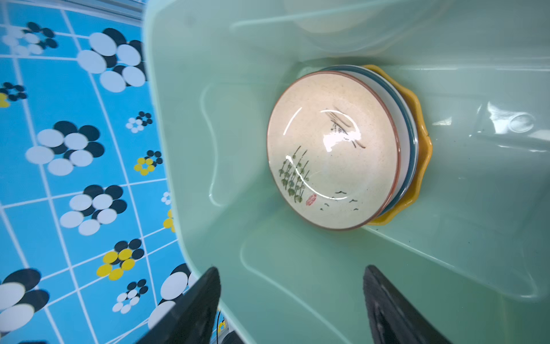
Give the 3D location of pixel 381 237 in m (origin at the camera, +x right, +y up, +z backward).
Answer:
(0.129, -0.086, -0.258)

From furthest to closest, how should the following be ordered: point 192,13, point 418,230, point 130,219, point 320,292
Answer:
point 130,219 > point 418,230 > point 320,292 > point 192,13

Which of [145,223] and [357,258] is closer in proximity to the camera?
[357,258]

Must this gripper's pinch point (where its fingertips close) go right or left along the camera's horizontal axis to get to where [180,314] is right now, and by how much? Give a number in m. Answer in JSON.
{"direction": "left", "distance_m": 0.037}

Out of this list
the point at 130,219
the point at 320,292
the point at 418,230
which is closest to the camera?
the point at 320,292

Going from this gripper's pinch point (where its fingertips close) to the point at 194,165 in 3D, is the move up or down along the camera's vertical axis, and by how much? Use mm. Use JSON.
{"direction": "up", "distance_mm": 54}

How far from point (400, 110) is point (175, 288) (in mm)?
752

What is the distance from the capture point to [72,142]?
42.3cm

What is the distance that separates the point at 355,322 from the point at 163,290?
25.22 inches

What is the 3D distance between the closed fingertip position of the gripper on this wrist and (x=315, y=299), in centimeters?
12.1

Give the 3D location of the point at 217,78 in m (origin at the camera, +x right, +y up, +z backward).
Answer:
(-0.074, 0.091, -0.207)

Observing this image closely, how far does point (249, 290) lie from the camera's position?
0.196 metres

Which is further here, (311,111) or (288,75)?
(288,75)

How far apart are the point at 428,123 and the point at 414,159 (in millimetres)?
46

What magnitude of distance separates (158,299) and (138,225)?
0.232 m

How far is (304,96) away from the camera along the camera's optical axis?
0.233m

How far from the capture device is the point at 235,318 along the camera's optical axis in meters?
0.174

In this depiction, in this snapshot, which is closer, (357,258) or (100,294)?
(357,258)

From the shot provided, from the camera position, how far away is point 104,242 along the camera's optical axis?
0.477 meters

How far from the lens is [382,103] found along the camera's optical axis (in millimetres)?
174

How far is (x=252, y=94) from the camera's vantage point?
0.812ft

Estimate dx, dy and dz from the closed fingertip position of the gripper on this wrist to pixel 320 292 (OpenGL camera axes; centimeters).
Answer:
(3.5, -6.8, -10.1)

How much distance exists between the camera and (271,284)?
20.2 centimetres

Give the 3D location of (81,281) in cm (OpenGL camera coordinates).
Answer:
(-48.0, -24.6, -45.0)

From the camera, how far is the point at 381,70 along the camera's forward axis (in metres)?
0.199

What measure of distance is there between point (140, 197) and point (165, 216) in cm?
8.6

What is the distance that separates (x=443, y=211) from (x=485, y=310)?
0.093 meters
